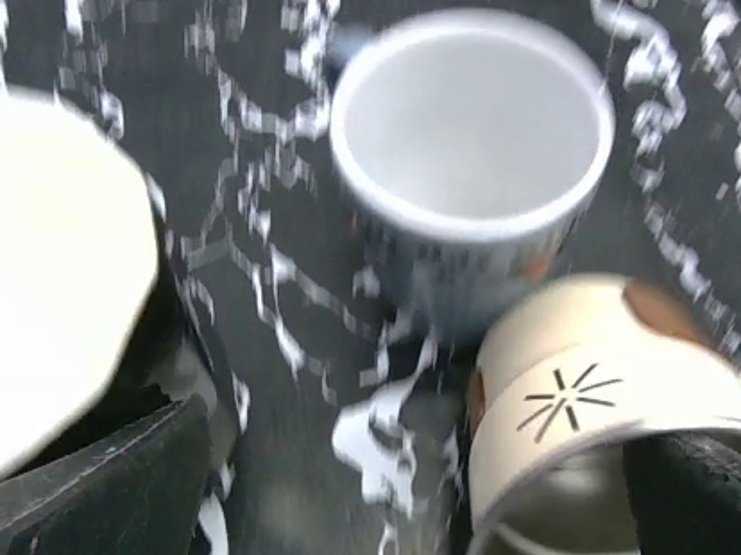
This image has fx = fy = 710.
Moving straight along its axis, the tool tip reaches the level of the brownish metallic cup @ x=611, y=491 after 14 millimeters.
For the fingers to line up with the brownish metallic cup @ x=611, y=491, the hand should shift 57 millimeters to the right.
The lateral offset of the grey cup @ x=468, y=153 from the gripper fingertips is 14 millimeters to the right.
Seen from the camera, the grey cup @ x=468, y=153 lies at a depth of 182 millimeters.
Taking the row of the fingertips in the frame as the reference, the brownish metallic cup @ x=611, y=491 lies below it.
